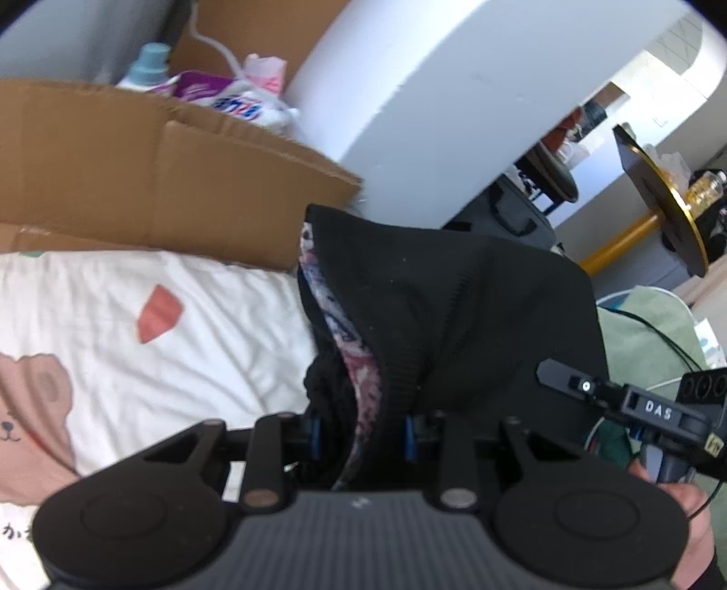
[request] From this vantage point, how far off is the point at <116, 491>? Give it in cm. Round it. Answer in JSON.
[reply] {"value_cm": 5}
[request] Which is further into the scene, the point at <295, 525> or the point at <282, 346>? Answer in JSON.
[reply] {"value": "point at <282, 346>"}
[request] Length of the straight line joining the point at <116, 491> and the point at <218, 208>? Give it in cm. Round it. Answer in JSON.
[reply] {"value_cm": 36}
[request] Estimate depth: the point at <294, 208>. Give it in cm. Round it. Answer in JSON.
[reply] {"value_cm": 38}
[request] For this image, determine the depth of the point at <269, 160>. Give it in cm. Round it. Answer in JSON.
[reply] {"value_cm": 30}
